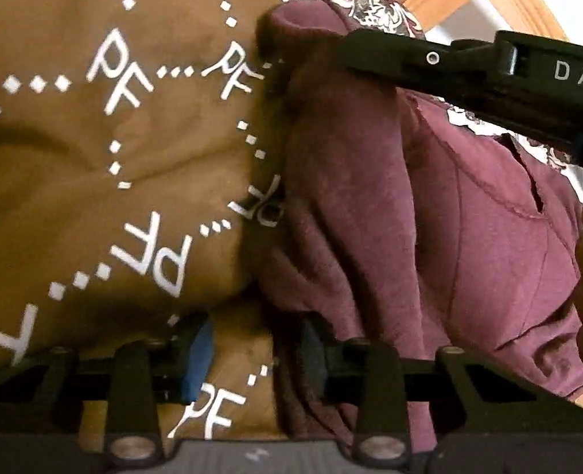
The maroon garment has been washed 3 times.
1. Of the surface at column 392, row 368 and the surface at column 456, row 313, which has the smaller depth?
the surface at column 392, row 368
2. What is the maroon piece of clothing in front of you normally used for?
Wearing on the body
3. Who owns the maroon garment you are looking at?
I can't tell from the photo who owns it.
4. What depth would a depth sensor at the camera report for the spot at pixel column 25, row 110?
9.9 cm
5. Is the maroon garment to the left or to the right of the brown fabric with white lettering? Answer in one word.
Right
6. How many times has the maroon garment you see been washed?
The maroon garment has been washed 3 times.
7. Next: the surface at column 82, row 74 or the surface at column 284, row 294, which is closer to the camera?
the surface at column 82, row 74
